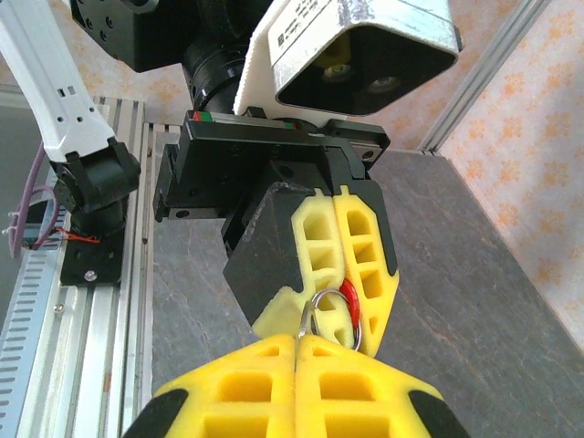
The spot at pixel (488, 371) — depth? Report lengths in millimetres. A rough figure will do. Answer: 542 mm
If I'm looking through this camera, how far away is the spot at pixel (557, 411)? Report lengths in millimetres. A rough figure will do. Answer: 532 mm
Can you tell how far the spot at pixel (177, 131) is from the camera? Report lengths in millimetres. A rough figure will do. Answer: 704 mm
